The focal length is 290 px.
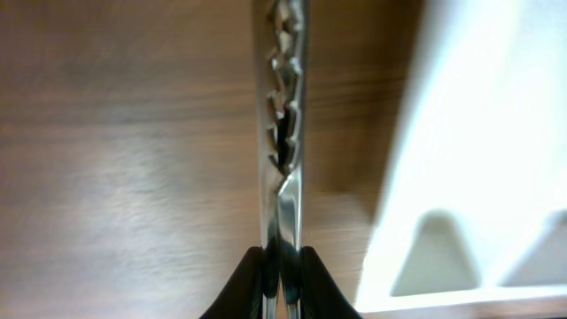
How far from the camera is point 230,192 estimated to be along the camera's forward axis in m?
0.194

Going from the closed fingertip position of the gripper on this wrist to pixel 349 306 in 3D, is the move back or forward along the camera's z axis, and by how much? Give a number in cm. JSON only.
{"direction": "back", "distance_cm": 3.6}

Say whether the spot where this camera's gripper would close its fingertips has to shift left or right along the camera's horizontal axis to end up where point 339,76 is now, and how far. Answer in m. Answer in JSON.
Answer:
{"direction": "right", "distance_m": 0.030}

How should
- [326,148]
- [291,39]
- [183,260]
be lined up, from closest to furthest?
[291,39]
[326,148]
[183,260]

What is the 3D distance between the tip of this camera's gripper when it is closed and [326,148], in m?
0.095

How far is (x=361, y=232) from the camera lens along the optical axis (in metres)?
0.230

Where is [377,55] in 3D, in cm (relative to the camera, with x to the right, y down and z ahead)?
(4.7, -5.3, 14.4)

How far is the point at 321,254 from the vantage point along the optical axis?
245mm

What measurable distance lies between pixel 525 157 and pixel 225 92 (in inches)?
7.81

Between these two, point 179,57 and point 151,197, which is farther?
point 151,197

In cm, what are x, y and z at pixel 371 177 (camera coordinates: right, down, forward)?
(5.9, 1.2, 19.4)

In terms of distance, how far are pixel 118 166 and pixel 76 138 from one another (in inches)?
1.03

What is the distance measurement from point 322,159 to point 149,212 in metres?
0.125

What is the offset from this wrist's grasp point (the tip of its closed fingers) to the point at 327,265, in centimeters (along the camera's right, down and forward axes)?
(3.9, 5.9, 15.9)

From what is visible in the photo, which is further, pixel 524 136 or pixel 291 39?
pixel 524 136

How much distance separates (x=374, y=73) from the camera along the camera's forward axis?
15.0cm

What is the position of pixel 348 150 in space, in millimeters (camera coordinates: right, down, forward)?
(40, -6, 179)

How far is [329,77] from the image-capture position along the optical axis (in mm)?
150

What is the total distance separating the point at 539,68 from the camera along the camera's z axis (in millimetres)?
151

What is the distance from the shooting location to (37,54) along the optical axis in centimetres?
13.2

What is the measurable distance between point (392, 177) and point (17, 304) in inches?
13.49

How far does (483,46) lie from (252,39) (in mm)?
116

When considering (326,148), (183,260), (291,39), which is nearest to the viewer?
(291,39)

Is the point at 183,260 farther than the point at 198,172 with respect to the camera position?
Yes

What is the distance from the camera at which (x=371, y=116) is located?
0.165 meters

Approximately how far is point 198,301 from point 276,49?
25.1cm

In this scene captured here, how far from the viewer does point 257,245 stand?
23.1 centimetres
